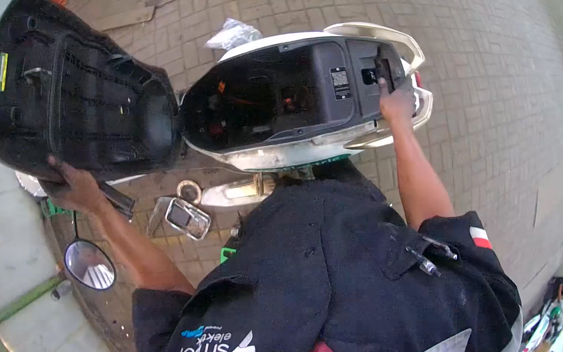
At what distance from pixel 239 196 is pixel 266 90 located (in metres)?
0.752

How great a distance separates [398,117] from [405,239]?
0.324 meters

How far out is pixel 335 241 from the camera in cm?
26.1

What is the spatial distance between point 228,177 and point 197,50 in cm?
87.5

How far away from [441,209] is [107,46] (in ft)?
2.453

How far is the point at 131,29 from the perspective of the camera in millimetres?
1293

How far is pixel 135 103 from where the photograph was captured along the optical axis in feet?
1.669

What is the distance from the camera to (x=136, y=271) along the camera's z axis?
1.110 feet

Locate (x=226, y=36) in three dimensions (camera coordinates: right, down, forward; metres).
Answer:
(-0.331, -0.845, 1.213)

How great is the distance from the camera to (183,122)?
80.4 cm

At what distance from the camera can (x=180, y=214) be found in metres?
1.452

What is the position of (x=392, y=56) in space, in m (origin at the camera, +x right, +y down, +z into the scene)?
(0.289, -0.298, 0.493)

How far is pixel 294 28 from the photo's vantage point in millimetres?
1252

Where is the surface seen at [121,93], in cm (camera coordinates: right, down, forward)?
(-37.9, -18.9, 43.1)

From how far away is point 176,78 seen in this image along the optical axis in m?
1.338

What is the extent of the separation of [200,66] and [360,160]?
3.912 ft

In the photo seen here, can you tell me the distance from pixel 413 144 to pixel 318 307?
15.21 inches

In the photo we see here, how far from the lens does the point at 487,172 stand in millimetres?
1385
